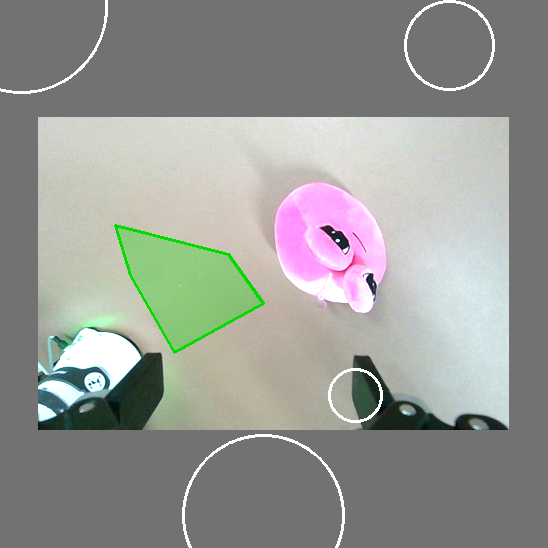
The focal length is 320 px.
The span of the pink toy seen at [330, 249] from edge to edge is 17 centimeters.
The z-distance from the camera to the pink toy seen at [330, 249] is 36 centimeters.
